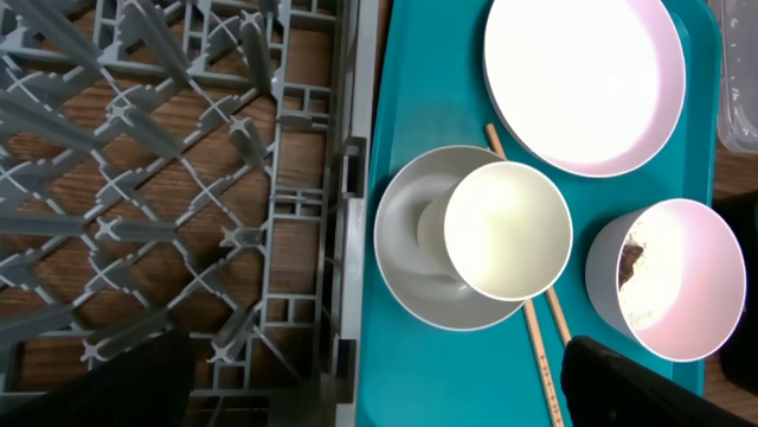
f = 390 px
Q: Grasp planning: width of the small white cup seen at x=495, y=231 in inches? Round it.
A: 3 inches
